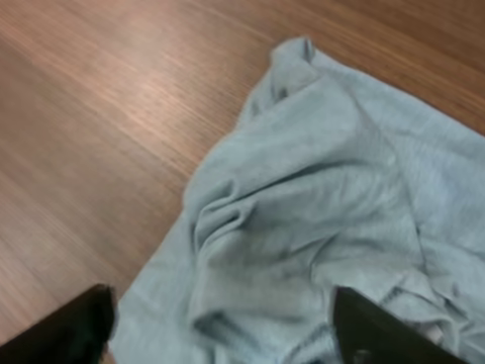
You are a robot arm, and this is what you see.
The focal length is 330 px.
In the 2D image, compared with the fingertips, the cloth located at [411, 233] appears higher.
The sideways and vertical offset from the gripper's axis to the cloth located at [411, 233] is 9.8 cm right and 2.4 cm down.
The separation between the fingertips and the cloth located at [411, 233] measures 12.5 cm.
